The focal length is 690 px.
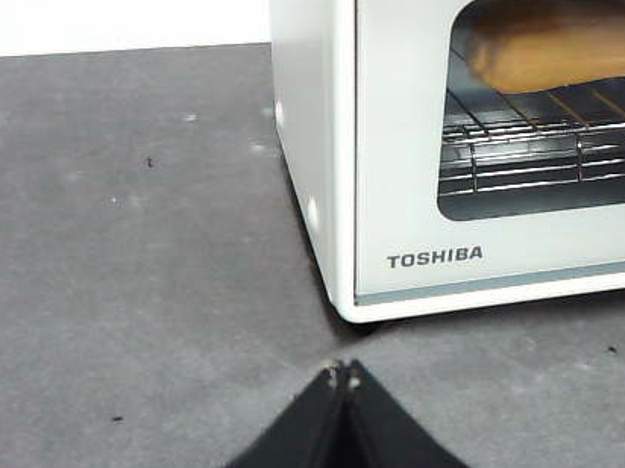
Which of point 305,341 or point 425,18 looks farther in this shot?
point 305,341

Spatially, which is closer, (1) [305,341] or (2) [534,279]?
(2) [534,279]

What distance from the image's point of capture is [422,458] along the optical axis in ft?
0.296

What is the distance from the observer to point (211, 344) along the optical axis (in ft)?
1.038

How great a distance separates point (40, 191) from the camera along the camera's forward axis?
451 millimetres

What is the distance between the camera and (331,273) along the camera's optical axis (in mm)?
288

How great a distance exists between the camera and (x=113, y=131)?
20.98 inches

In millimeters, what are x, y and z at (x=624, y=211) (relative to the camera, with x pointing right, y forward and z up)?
(128, 279, 9)

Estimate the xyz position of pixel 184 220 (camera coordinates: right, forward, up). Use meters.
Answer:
(-0.076, 0.413, 0.008)

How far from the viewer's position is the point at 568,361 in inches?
11.71

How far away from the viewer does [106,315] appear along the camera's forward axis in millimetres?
336

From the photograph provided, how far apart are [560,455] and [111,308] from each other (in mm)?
216

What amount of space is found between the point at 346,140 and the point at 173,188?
0.226 m

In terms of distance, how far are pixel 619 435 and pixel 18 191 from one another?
0.375 m

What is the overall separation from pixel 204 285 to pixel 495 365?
151 millimetres

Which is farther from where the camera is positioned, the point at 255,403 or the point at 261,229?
the point at 261,229

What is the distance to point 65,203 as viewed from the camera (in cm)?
43.6
